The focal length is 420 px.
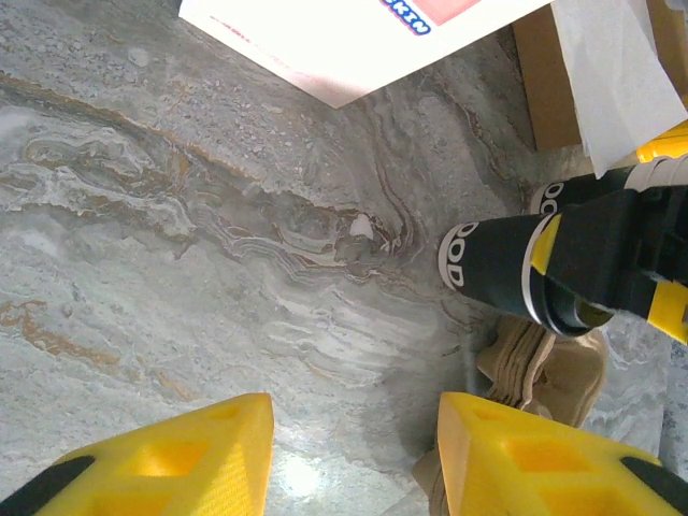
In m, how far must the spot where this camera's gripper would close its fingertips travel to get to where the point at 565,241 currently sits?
0.18

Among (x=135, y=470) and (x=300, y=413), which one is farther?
(x=300, y=413)

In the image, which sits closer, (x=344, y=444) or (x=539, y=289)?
(x=539, y=289)

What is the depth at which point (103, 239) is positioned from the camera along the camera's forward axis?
23.4 cm

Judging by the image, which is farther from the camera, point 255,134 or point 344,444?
point 344,444

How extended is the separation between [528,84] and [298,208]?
0.895ft

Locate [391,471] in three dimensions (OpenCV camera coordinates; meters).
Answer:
(0.036, 0.180, 0.354)

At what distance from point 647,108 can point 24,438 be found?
0.54 metres

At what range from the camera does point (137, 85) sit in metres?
0.24

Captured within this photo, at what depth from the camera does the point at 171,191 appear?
251 mm

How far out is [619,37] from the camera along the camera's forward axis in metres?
0.40

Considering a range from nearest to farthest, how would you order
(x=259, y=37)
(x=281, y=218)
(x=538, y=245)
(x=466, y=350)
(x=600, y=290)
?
(x=600, y=290) < (x=259, y=37) < (x=538, y=245) < (x=281, y=218) < (x=466, y=350)

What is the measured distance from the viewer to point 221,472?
6.1 cm

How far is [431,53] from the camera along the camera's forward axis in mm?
206

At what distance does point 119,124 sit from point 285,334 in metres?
0.17

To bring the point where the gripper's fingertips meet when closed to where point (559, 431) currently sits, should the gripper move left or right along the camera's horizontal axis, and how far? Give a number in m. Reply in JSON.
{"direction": "right", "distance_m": 0.034}

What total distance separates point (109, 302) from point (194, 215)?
0.226ft

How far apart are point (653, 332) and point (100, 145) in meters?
0.69

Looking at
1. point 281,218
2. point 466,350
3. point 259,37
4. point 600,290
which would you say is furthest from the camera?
point 466,350

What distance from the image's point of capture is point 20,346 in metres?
0.22

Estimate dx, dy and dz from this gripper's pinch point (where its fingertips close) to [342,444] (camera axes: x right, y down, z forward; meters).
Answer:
(-0.007, 0.109, 0.233)

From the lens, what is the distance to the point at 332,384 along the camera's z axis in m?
0.32

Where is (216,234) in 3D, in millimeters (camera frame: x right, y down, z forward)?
(-84, -15, 266)

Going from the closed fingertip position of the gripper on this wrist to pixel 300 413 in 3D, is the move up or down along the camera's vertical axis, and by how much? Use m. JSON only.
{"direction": "down", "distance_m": 0.077}

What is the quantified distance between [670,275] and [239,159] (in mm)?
242

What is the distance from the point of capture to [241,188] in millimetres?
273

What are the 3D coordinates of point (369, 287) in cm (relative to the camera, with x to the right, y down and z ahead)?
(1.6, 2.3, 33.0)
